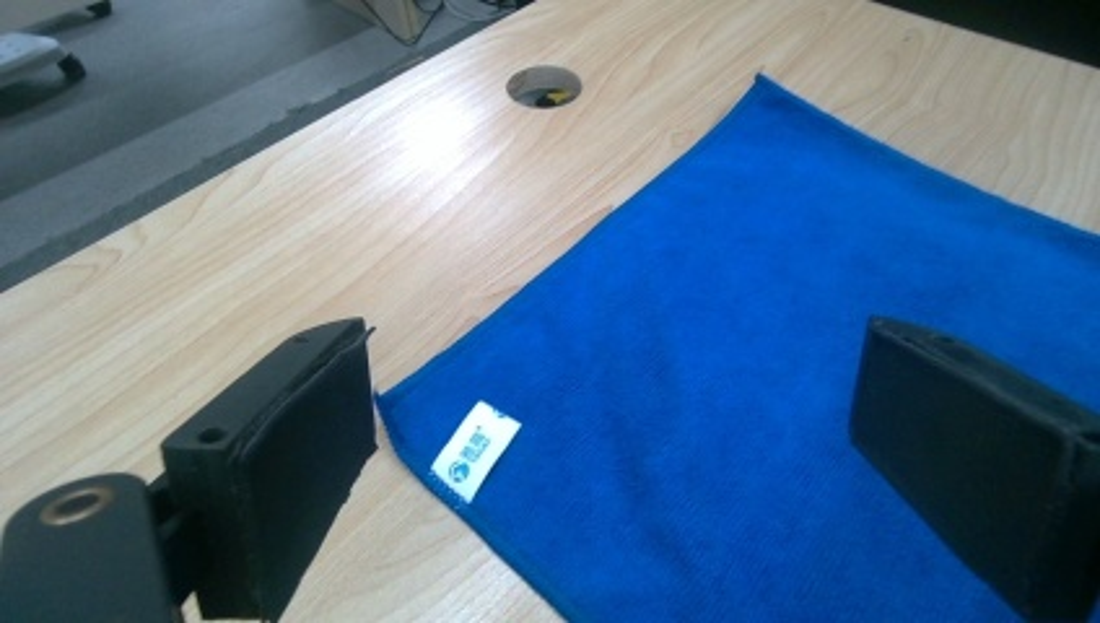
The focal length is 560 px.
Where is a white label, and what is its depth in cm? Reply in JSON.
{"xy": [478, 442], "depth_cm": 21.9}
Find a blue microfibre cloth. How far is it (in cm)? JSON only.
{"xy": [681, 502], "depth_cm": 20.3}
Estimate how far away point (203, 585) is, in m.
0.06
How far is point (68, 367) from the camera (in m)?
0.24
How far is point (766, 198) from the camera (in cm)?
29.9
